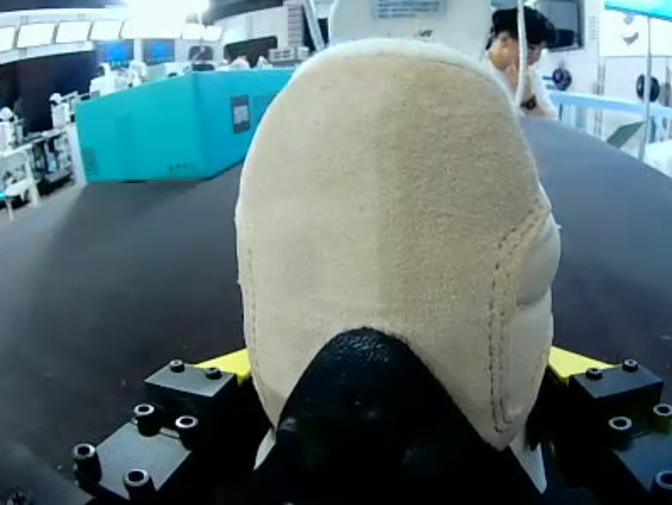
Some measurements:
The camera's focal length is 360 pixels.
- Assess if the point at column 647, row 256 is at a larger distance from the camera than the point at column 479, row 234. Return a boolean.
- true
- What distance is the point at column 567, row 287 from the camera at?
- 178 mm
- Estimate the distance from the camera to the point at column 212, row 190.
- 404 mm
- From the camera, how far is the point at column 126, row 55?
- 4653 mm
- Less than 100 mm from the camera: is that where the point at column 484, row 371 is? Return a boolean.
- true
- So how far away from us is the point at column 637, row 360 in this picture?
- 117 mm
